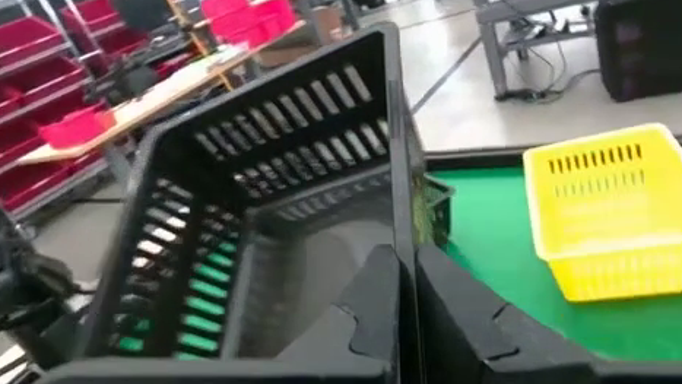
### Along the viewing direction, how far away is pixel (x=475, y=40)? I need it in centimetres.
About 387.0 cm.

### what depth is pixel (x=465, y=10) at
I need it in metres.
I'd say 4.697 m.

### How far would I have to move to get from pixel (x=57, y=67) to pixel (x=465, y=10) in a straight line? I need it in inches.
I get 145.8 in.

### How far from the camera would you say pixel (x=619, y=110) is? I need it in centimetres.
That's 221.8 cm.

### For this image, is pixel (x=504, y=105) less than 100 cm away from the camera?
no

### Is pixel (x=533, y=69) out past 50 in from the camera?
yes

